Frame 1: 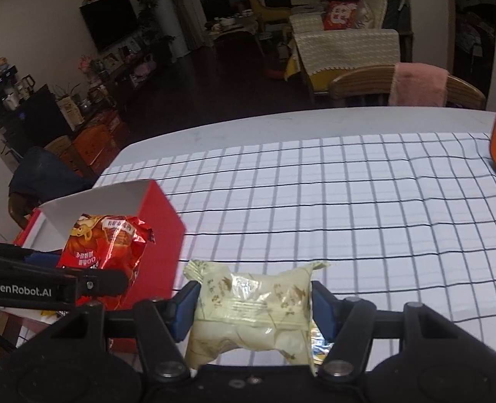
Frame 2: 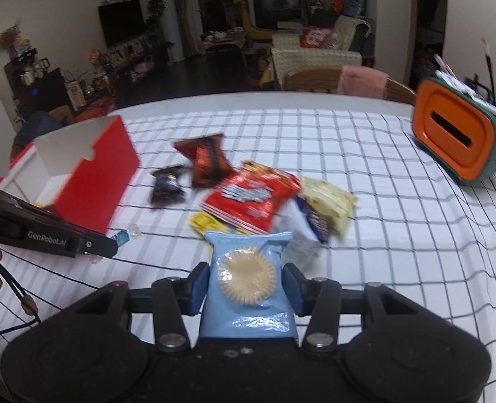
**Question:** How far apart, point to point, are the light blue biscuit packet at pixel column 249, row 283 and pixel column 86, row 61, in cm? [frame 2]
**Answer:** It's about 345 centimeters.

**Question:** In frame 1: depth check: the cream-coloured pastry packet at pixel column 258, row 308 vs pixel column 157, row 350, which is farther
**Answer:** My answer is the cream-coloured pastry packet at pixel column 258, row 308.

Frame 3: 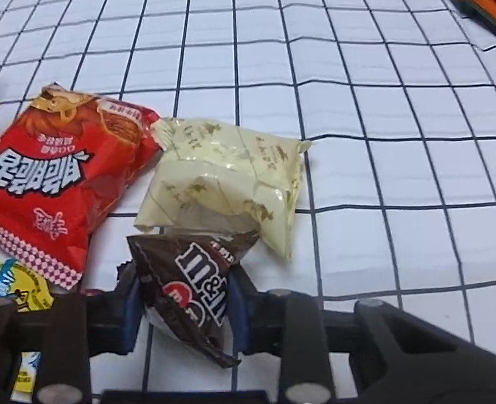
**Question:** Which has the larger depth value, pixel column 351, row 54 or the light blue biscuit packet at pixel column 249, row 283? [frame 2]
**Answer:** The farther one is pixel column 351, row 54.

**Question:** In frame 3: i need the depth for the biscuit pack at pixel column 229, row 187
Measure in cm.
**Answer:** Roughly 17 centimeters.

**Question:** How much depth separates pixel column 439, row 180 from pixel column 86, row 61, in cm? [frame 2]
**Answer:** Around 195 centimeters deeper.

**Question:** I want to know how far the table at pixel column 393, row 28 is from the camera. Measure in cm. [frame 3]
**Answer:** Close to 30 centimeters.

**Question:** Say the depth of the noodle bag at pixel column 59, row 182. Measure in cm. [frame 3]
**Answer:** I'd say 19 centimeters.

